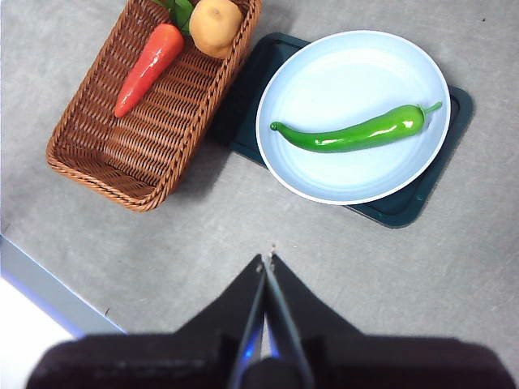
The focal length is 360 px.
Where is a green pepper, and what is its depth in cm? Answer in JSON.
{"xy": [402, 121], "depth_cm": 35.6}
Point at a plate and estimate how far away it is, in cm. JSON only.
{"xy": [352, 76], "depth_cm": 41.8}
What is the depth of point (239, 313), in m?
0.088
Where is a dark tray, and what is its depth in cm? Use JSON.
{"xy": [233, 127], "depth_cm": 45.3}
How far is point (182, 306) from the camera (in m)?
0.415
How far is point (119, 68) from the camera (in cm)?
49.2
